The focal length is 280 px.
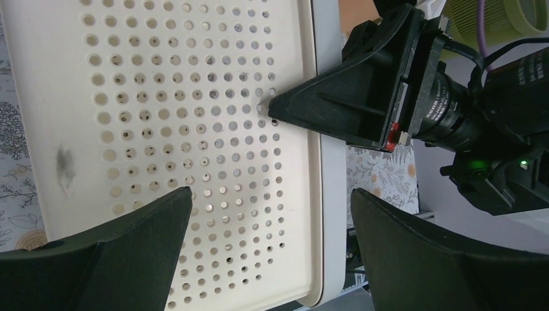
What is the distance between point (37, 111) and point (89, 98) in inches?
0.97

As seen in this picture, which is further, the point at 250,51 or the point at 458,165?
the point at 458,165

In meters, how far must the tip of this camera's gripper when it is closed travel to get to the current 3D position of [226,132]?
0.06

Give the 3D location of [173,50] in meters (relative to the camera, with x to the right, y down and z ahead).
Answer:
(-0.063, -0.067, 0.171)

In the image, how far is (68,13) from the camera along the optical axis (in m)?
0.15

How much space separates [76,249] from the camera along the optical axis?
0.07 metres

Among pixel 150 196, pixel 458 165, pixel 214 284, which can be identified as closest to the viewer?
pixel 150 196

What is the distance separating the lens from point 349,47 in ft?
0.73

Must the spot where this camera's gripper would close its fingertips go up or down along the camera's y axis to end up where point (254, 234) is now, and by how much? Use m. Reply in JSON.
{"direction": "down", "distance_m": 0.037}

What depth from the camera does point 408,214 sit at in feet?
0.34

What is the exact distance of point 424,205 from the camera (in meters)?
0.87

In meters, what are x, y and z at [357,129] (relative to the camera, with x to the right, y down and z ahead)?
(0.058, -0.021, 0.197)

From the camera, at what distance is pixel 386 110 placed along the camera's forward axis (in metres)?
0.19

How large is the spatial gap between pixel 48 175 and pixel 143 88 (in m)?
0.07

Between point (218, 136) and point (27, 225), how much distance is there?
30.1cm

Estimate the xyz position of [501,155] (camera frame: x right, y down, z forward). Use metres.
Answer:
(0.198, -0.003, 0.241)

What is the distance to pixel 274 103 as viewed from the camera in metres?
0.18

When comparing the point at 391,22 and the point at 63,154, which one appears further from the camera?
the point at 391,22

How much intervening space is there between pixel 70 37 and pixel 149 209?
114mm

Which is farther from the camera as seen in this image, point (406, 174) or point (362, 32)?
point (406, 174)

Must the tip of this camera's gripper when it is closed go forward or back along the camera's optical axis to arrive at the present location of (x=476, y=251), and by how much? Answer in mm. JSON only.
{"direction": "back", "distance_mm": 83}

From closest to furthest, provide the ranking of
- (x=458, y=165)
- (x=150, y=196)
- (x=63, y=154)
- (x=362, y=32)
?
1. (x=63, y=154)
2. (x=150, y=196)
3. (x=362, y=32)
4. (x=458, y=165)

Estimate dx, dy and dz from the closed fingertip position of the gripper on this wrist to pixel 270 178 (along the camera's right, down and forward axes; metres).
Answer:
(-0.001, -0.004, 0.056)

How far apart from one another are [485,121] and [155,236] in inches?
10.40

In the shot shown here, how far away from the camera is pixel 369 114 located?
0.639 feet

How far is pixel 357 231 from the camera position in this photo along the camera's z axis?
0.457 feet

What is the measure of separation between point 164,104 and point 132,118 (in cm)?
2.0
